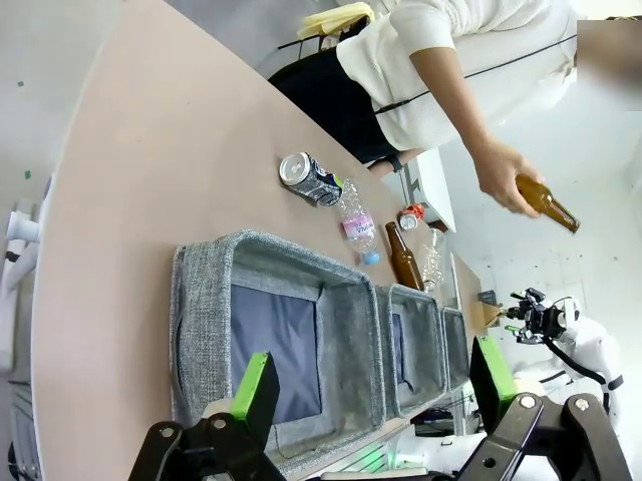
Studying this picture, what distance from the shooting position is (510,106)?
70.5cm

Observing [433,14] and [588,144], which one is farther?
[588,144]

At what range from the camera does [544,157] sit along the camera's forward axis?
3.038 metres

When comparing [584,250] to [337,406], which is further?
[584,250]

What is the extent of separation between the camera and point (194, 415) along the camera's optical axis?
10.58 inches

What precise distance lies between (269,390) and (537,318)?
902mm

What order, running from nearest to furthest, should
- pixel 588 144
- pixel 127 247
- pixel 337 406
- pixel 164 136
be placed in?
pixel 127 247 → pixel 164 136 → pixel 337 406 → pixel 588 144

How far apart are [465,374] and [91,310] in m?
1.058

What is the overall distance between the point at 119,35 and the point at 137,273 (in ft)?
0.859

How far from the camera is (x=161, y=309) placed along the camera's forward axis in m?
0.306

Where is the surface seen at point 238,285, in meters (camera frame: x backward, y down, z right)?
(-0.393, 0.029, -0.100)

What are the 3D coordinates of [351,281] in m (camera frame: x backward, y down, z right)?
(-0.500, 0.030, 0.032)

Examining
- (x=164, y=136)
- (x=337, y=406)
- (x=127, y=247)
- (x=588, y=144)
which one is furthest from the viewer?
(x=588, y=144)

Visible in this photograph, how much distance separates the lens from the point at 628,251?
2.661 meters

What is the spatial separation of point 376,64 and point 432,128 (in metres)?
0.193

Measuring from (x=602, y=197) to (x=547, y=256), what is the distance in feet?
2.879

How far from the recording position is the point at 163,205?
330mm

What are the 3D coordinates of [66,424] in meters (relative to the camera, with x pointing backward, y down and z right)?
(-0.200, 0.123, -0.195)

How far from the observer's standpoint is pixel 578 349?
0.761m

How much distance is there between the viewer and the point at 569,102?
100.99 inches

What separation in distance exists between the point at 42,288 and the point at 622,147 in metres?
4.072

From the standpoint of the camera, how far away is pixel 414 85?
679 mm

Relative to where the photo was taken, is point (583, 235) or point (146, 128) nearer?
point (146, 128)
